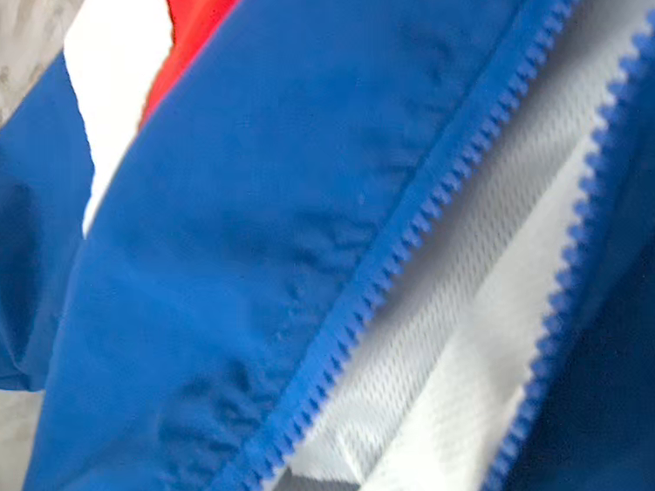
### Depth estimate for the spot at (302, 387), please. Measure in millimeters.
124 mm

### Which is nearer in depth, the spot at (98, 219) or the spot at (292, 186)?
the spot at (292, 186)

### How far back from the lens is the spot at (136, 346) (millimeters)?
152 mm

### Report the depth value at the spot at (246, 158). Measure in millimeters.
137 mm

### The spot at (246, 158) to the spot at (402, 228), how far (millimeters)?
42 mm

### How far is the spot at (402, 228) from me, looking through this camera (millimeters)?
118 mm

